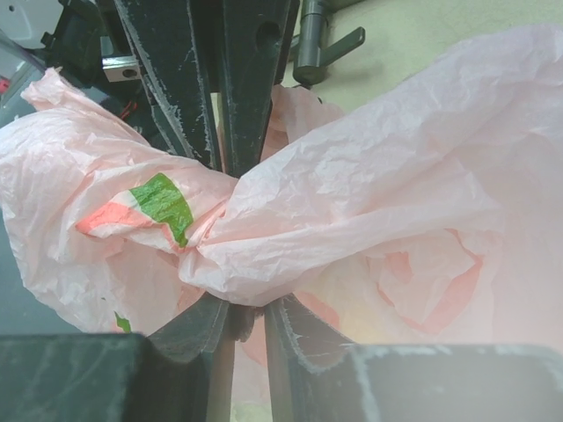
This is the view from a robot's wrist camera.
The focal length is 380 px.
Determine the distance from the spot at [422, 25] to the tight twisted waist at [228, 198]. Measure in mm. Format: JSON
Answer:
{"answer_mm": 301}
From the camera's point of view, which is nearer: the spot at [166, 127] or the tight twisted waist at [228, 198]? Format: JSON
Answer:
{"answer": "tight twisted waist at [228, 198]"}
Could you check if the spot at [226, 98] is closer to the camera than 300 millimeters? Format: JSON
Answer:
{"answer": true}
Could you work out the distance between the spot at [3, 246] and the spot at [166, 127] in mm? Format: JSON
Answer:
{"answer_mm": 658}
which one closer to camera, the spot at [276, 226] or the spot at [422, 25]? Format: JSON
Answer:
{"answer": "spot at [276, 226]"}
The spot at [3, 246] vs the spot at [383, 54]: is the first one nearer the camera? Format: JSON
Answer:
{"answer": false}
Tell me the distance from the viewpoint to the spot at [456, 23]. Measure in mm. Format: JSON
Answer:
{"answer_mm": 311}
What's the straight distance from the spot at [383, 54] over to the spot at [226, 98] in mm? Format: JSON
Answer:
{"answer_mm": 264}
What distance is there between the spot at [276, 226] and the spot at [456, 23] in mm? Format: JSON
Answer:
{"answer_mm": 297}
